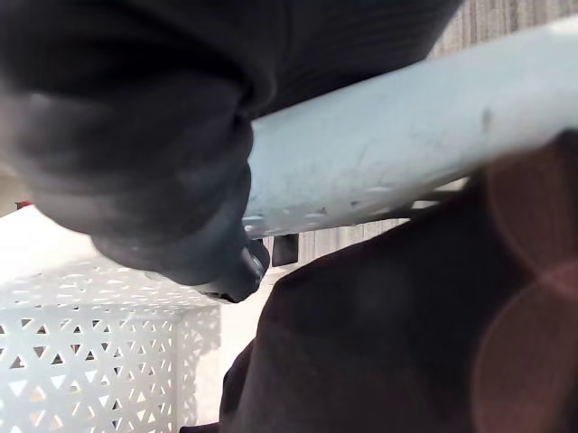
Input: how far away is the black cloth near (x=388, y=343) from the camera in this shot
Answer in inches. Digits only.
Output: 3.5
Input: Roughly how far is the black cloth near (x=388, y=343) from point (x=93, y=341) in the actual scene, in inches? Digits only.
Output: 8.8
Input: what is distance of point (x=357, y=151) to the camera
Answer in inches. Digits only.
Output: 3.0
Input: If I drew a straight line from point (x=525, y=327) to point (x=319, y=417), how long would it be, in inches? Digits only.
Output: 2.7
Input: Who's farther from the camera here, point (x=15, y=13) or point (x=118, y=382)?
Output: point (x=118, y=382)
